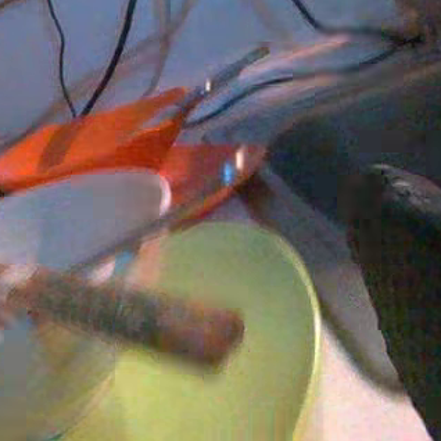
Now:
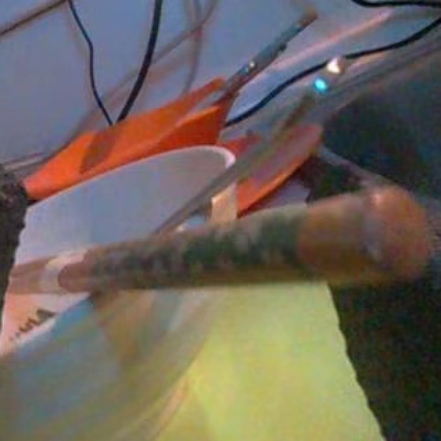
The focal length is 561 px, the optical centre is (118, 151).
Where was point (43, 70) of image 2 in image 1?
[14, 55]
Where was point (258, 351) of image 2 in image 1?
hidden
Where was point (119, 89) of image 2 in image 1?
[86, 81]
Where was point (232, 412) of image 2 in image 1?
[147, 409]
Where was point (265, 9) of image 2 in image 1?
[232, 20]
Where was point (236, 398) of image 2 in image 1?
[152, 397]
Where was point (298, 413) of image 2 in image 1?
[199, 415]
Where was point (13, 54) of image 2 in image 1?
out of view
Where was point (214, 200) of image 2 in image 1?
[147, 239]
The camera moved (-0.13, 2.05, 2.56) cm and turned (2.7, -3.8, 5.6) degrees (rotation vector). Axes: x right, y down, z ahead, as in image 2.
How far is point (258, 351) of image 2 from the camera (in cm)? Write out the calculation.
Match in image 1: hidden, so can't triangulate
Estimated depth: about 18.2 cm
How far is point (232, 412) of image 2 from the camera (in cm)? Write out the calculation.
Match in image 1: (147, 409)
Lens distortion: small
Without the rotation = (147, 409) rotated by (-2.7, 3.8, -5.6) degrees = (213, 438)
Parallax in y = 438 - 412 = 26 px
Pixels from centre = 438 - 151 = 287 px
Depth = (focal length * move down - pixels from centre * move ahead) / parallax = (561 * 2.05 - 287 * 2.56) / 26 = (1150.05 - 734.72) / 26 = 415.33 / 26 = 16.0 cm
